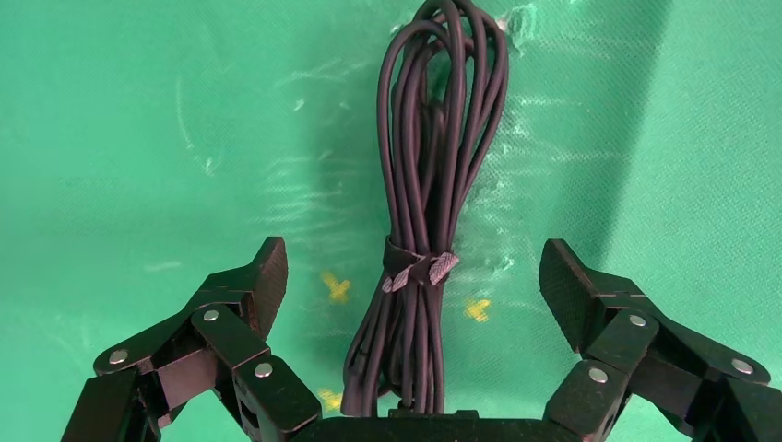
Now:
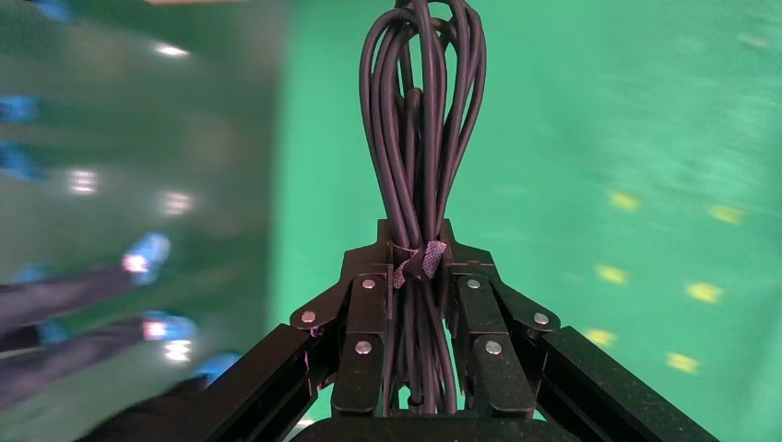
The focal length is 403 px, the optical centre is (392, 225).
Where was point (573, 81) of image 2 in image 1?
[203, 57]
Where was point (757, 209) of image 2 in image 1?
[495, 287]
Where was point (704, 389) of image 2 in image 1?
out of view
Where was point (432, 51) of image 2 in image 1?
moved
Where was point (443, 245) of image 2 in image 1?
on the gripper
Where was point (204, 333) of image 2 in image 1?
out of view
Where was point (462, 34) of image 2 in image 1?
moved
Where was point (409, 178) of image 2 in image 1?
moved
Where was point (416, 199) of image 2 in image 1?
moved
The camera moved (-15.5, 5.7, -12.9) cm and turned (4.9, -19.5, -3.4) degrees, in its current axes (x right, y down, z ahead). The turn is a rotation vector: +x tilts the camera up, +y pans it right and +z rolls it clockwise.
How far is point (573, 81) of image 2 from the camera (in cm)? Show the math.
Same point in image 1: (203, 57)
Lens distortion: small
With the camera's turn undone = (203, 57) rotated by (-4.9, 19.5, 3.4) degrees = (363, 103)
Parallax in x = 363 - 573 = -210 px
Pixels from centre = 363 - 392 = -29 px
Depth = (focal length * move right - pixels from centre * move ahead) / parallax = (403 * (-15.5) - (-29) * (-12.9)) / (-210) = (-6246.5 - 374.1) / (-210) = -6620.6 / (-210) = 31.5 cm
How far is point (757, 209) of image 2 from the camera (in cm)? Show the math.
Same point in image 1: (495, 287)
Lens distortion: small
With the camera's turn undone = (495, 287) rotated by (-4.9, 19.5, 3.4) degrees = (660, 348)
Parallax in y = 348 - 209 = 139 px
Pixels from centre = 348 - 225 = 123 px
Depth = (focal length * move down - pixels from centre * move ahead) / parallax = (403 * 5.7 - 123 * (-12.9)) / 139 = (2297.1 - (-1586.7)) / 139 = 3883.8 / 139 = 27.9 cm
